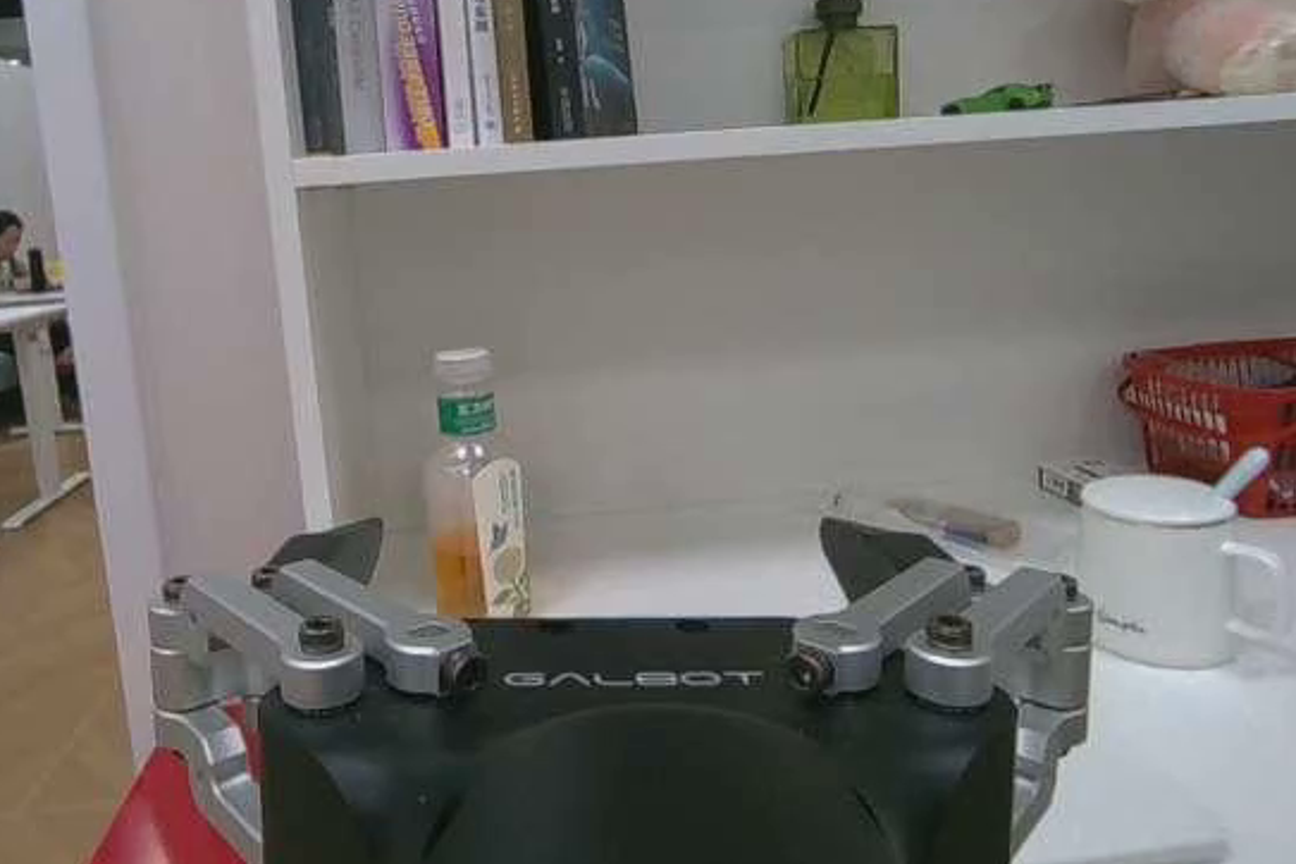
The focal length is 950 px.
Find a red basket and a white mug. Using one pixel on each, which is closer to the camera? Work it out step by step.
Red basket: pixel (1211, 402), depth ≈ 78.0 cm
White mug: pixel (1158, 557), depth ≈ 56.2 cm
Comparison: 56.2 < 78.0
Closer: white mug
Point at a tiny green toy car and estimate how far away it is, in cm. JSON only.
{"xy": [1010, 94], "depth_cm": 69.8}
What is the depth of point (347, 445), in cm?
72.8
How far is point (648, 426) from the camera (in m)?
0.895
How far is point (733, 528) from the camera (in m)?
0.844
